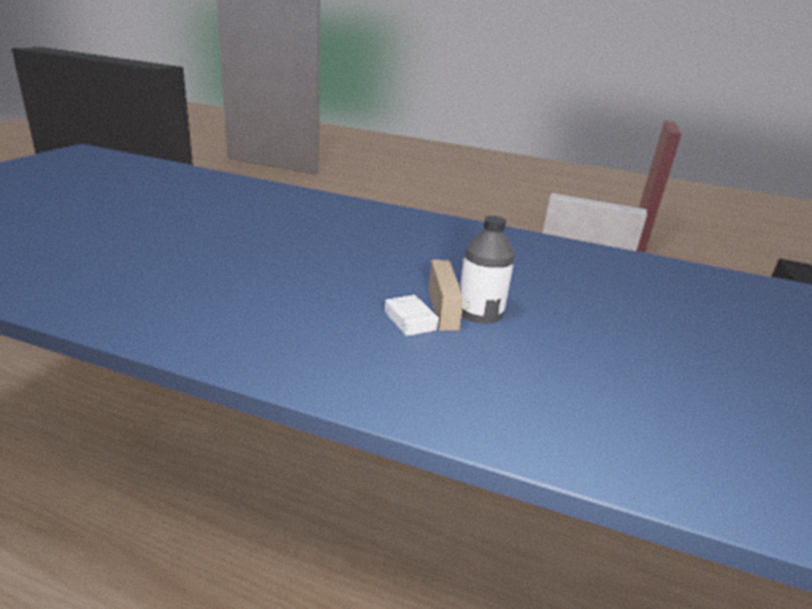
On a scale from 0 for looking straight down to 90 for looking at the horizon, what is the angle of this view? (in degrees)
62°

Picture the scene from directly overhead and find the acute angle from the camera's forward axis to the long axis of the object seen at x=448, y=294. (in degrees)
8°

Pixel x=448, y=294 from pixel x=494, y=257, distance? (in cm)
8 centimeters

